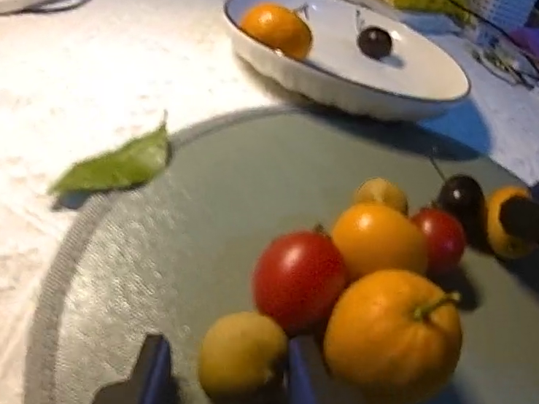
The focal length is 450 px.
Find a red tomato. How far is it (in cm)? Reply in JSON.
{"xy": [300, 276], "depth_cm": 13.1}
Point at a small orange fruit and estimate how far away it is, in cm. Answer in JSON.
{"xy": [275, 26], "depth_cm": 23.5}
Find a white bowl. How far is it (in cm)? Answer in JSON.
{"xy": [421, 82], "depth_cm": 29.9}
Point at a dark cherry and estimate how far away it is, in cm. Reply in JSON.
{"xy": [376, 42], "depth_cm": 29.9}
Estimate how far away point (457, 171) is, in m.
0.24
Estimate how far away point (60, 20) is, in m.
0.28
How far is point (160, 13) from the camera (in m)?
0.32
